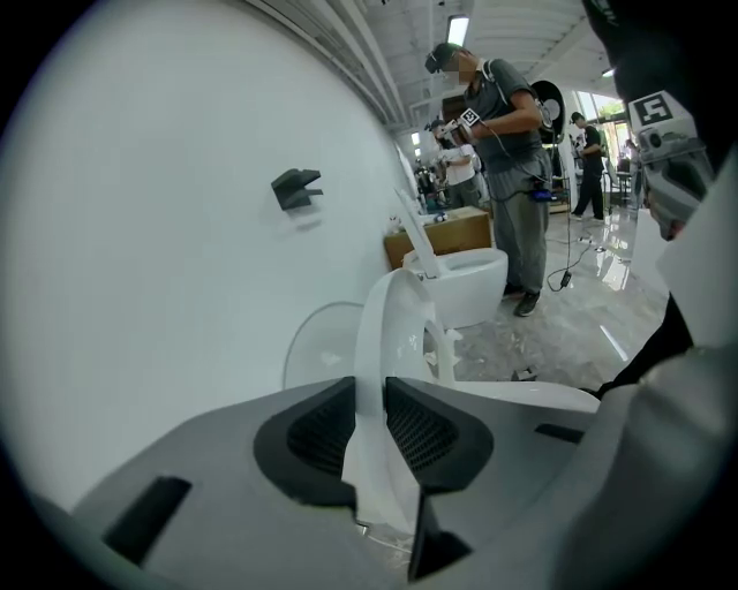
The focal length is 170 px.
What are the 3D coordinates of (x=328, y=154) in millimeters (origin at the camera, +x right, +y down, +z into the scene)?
(-217, -739, 769)

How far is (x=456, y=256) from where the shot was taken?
3.684 feet

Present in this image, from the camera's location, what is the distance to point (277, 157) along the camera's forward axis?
1.553 feet

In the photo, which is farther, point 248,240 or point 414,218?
point 414,218

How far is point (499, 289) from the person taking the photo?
960 millimetres

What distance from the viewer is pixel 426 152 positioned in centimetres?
449.3

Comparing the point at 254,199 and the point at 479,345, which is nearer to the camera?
the point at 254,199

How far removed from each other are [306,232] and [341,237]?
0.239 m

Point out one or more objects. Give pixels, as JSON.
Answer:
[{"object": "person", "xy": [506, 173]}]

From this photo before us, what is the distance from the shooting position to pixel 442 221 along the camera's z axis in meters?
1.175

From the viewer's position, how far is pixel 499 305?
1.118 m

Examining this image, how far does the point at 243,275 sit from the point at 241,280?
1.4 centimetres

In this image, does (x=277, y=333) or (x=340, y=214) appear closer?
(x=277, y=333)

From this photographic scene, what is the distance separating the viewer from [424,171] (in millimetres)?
4622

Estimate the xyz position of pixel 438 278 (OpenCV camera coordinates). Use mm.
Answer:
(397, -89, 949)

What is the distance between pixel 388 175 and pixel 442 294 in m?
1.876

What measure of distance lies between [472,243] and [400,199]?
680 millimetres

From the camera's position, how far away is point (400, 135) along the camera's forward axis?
351.6 cm
